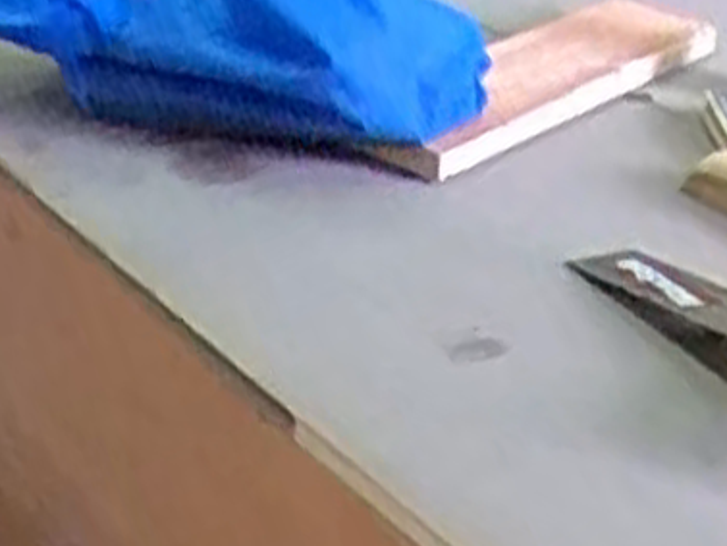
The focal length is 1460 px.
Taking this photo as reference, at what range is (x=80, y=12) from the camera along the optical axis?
76.0 centimetres

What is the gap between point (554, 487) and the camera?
0.57m

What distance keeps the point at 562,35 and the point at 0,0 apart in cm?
39.4

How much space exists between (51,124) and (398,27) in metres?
0.20

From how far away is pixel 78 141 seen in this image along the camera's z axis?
767mm

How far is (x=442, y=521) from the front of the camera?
525 millimetres

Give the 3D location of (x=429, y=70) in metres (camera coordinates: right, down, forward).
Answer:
(0.037, -0.115, 0.828)

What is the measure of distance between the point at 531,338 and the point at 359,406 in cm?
12.6

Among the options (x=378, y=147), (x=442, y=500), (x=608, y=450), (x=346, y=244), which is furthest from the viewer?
(x=378, y=147)

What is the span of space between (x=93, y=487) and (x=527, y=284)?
0.27 m

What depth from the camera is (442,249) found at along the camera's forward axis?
73.7 cm

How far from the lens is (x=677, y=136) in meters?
0.89

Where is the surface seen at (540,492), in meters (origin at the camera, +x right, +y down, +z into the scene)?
(0.067, 0.083, 0.562)

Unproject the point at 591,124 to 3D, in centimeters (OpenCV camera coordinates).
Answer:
(13.6, -8.9, 88.1)

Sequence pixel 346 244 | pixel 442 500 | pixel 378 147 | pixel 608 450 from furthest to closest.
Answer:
pixel 378 147 → pixel 346 244 → pixel 608 450 → pixel 442 500

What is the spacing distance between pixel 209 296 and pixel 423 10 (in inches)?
10.83

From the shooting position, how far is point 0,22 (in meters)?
0.77

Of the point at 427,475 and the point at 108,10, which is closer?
the point at 427,475

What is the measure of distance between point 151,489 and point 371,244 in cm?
19.4

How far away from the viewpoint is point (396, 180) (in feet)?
2.56

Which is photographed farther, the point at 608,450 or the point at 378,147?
the point at 378,147

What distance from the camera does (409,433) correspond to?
0.58 metres
